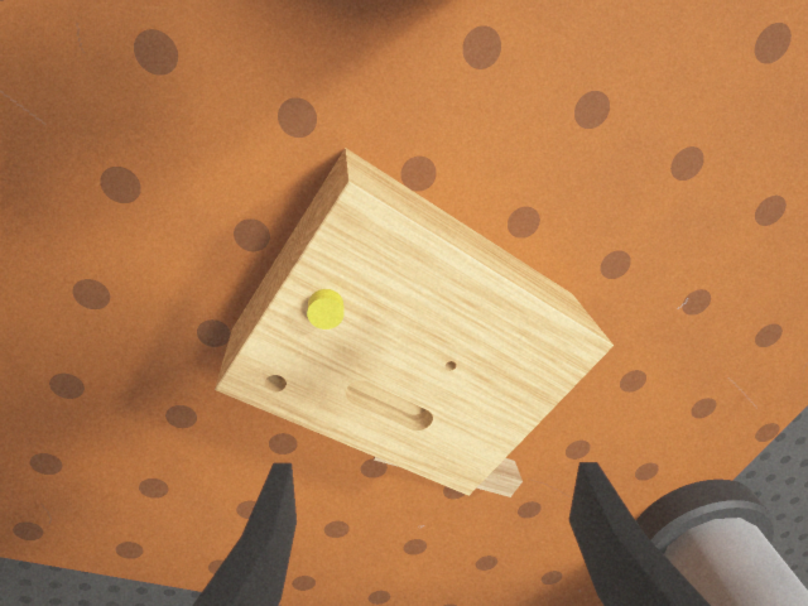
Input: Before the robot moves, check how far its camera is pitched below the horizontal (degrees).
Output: 60 deg
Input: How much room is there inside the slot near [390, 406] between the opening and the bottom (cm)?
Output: 1.1 cm
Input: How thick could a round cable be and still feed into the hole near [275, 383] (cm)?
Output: 0.9 cm
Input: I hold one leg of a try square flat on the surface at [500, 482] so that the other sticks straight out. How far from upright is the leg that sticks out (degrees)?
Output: 1 deg
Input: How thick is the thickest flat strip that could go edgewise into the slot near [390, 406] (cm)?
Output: 1.2 cm
